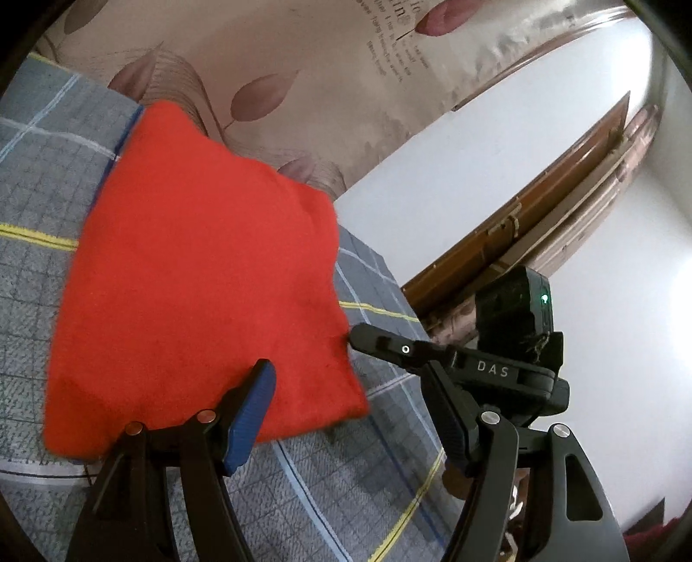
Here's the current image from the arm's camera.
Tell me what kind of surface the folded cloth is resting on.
It is resting on a checked fabric cover with coloured stripes.
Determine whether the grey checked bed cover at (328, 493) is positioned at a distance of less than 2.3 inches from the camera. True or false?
False.
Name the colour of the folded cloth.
Bright red
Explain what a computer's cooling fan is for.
It moves air through the computer to carry heat away from its parts.
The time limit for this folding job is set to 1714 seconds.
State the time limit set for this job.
1714 seconds
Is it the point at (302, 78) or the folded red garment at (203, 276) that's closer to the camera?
The folded red garment.
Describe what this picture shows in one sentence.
A folded piece of red cloth lies on a grey checked fabric surface, with black gripper fingers in the foreground and a patterned beige covering behind.
